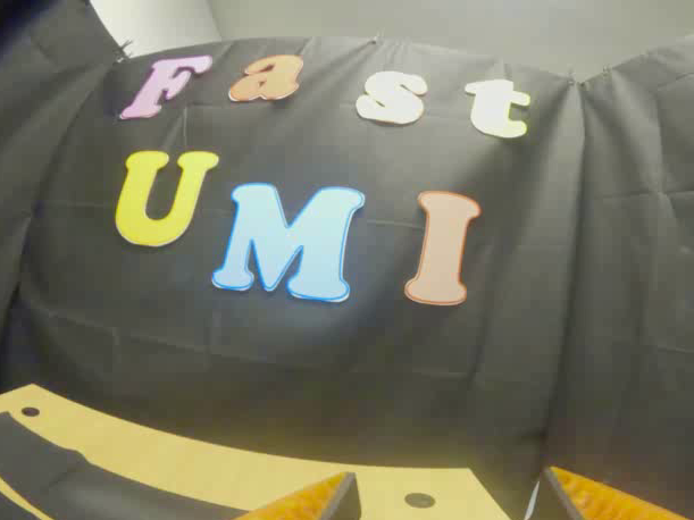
How much distance separates the camera from the surface at (441, 330) (mm)? A rough figure will do.
Answer:
Approximately 734 mm.
Give me the range from the camera to the surface at (153, 416). Answer in mm. A rough figure will do.
Answer:
About 688 mm from the camera.
I'm wondering how far the surface at (414, 298) is from the surface at (347, 334). Answer in mm. A rough figure will do.
Answer:
Straight line: 162 mm.
How far is the surface at (478, 463) from where the picture was taken (mm)? A rough figure will do.
Answer:
Close to 674 mm.
what depth is the surface at (318, 455) at
Answer in mm. A rough figure will do.
Answer:
I'd estimate 683 mm.
